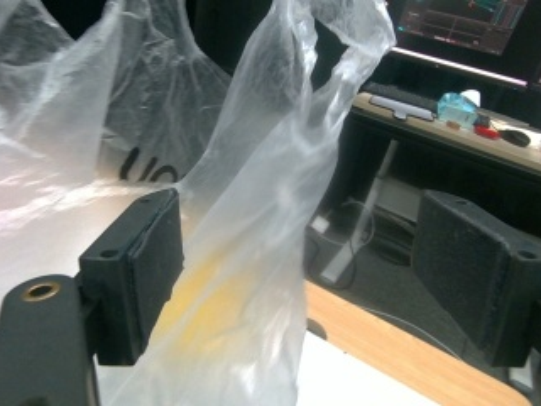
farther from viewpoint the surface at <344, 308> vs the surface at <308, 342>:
The surface at <344, 308>
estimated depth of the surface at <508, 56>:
124.2 cm
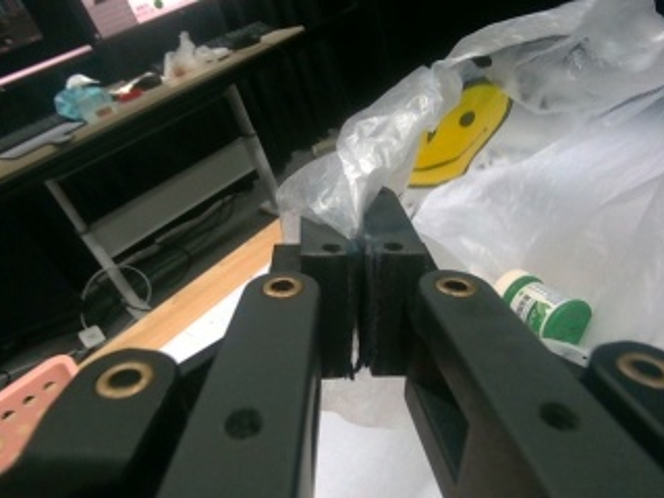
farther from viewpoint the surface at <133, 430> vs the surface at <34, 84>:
The surface at <34, 84>
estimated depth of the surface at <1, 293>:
152.6 cm
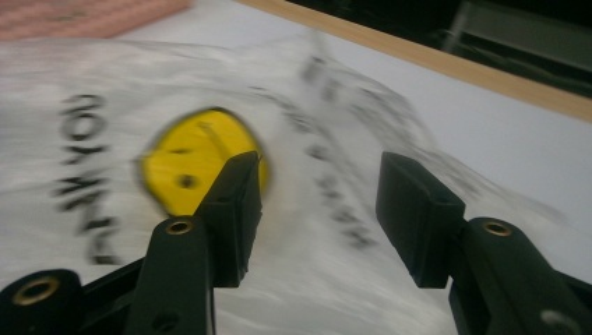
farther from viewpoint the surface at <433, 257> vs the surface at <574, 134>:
The surface at <574, 134>
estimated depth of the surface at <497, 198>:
24.3 cm
